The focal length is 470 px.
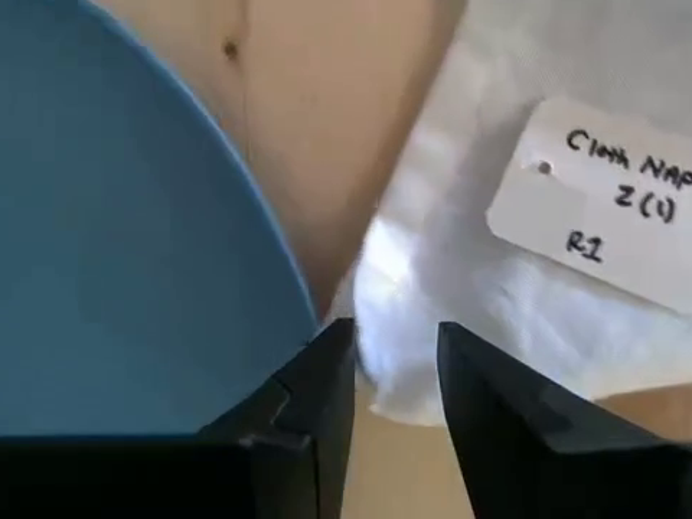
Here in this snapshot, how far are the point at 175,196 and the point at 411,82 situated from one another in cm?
6.9

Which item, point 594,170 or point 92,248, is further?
point 92,248

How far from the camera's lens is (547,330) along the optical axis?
0.378 ft

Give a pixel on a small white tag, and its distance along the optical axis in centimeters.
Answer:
[629, 202], 11.4 centimeters

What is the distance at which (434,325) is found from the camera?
121 millimetres

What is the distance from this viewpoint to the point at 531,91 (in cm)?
11.5

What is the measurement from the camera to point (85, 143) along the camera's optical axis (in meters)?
0.126

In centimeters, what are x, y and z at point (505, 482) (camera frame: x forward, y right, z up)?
(6.9, 2.4, -3.3)

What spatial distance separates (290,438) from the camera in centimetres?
5.5

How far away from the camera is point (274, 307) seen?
5.00 inches

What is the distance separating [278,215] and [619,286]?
92 mm

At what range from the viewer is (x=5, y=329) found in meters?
0.146

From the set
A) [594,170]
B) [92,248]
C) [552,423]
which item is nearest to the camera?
[552,423]

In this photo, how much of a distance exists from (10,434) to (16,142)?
0.099 m

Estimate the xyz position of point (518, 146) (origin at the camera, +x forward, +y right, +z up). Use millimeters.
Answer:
(116, 43, 28)

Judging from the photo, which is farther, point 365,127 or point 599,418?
point 365,127

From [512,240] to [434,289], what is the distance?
0.023 m

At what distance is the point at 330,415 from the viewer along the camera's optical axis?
6.6cm
